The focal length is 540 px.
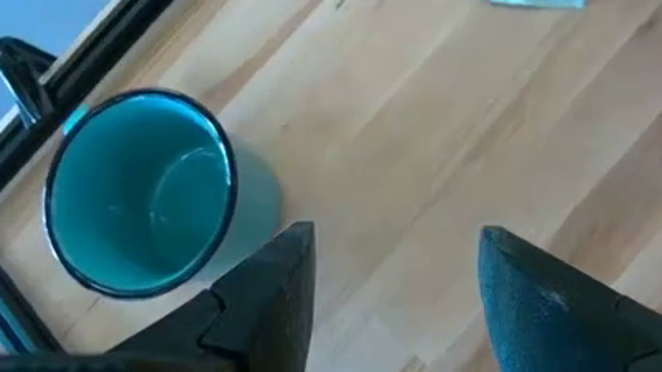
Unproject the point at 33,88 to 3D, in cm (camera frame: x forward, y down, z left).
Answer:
(39.7, -7.2, 21.8)

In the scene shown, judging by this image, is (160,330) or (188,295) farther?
(188,295)

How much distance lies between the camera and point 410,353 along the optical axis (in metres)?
0.331

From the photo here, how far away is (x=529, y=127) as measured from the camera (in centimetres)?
33.4

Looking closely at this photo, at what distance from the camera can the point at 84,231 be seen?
0.312 metres

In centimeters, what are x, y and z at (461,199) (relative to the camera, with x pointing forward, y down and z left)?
(33.7, 0.9, -8.4)

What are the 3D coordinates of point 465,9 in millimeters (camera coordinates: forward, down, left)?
(356, -121, -92)

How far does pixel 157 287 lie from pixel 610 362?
0.796ft

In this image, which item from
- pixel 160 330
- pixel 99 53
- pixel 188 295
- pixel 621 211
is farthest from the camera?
pixel 99 53

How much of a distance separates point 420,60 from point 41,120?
0.275 meters

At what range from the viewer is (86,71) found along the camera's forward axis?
405 mm

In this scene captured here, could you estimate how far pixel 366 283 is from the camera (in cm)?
34.4

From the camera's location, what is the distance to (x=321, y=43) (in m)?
0.376

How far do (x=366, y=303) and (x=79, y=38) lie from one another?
294 millimetres

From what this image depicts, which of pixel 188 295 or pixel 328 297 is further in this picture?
pixel 188 295

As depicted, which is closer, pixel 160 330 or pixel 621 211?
pixel 160 330

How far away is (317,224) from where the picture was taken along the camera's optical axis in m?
0.358

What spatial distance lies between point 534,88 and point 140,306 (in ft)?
0.999

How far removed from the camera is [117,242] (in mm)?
334

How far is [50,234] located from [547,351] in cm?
28.0

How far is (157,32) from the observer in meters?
0.410

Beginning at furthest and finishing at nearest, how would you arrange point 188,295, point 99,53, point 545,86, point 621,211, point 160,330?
1. point 99,53
2. point 188,295
3. point 545,86
4. point 621,211
5. point 160,330

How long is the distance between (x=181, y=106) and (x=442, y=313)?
0.644 feet
